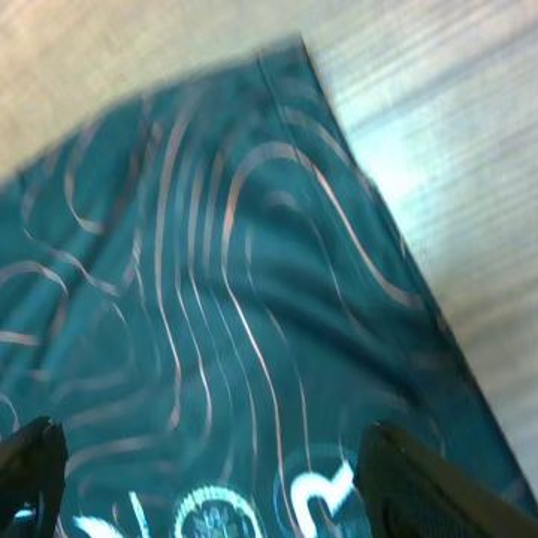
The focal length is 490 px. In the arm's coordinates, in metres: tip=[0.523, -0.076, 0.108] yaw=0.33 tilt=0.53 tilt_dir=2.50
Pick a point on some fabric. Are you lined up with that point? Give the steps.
Fabric: at (174, 299)
Spot straight below the gripper: (296, 352)
Error right in the image ~ -0.056 m
Error up in the image ~ 0.020 m
Image right, in the arm's axes = (cos(yaw), sin(yaw)) = (cos(0.33), sin(0.33)) = (0.946, 0.324)
Image up, in the arm's axes = (-sin(yaw), cos(yaw)) = (-0.324, 0.946)
Move = error right * image right + error up * image up = -0.056 * (0.946, 0.324) + 0.020 * (-0.324, 0.946) = (-0.059, 0.001) m
New position = tip + move = (0.523, -0.076) + (-0.059, 0.001) = (0.464, -0.075) m
Length of the move = sqrt((-0.059)**2 + 0.001**2) = 0.059 m
Lined up (within 0.02 m)? 0.059 >= 0.02, so no
